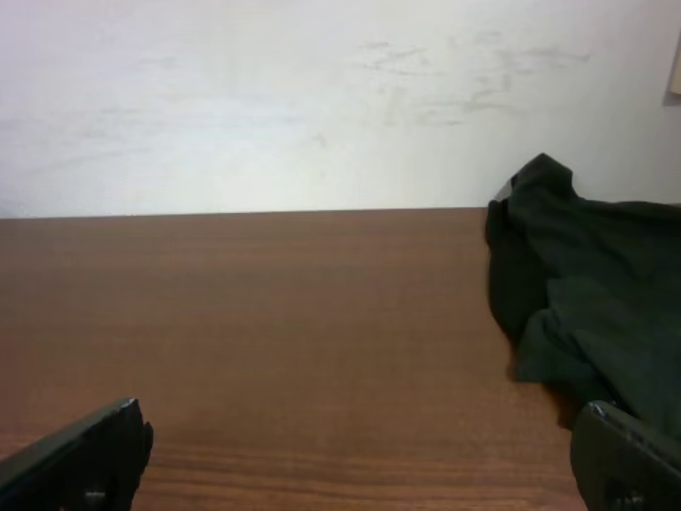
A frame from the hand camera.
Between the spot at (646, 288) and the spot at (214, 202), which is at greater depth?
The spot at (214, 202) is more distant.
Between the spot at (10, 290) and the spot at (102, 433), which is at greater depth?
The spot at (10, 290) is more distant.
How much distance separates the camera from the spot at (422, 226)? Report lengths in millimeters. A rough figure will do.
About 570 millimeters from the camera.
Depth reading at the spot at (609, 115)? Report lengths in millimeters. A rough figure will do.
I'd say 533 millimeters.
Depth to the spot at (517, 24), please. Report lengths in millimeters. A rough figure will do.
Around 495 millimeters.
